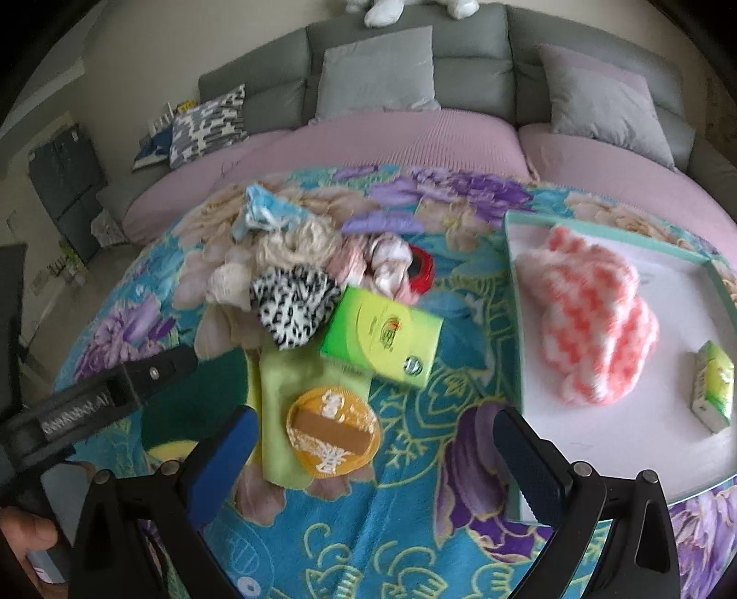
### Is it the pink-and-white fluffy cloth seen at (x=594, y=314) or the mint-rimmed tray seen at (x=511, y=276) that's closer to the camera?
The pink-and-white fluffy cloth

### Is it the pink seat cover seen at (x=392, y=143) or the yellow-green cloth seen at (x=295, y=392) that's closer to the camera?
The yellow-green cloth

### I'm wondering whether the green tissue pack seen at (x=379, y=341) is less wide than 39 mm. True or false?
False

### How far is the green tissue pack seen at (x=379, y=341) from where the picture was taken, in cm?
Around 16 cm

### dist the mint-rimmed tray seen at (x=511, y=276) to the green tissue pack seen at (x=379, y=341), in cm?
Around 10 cm

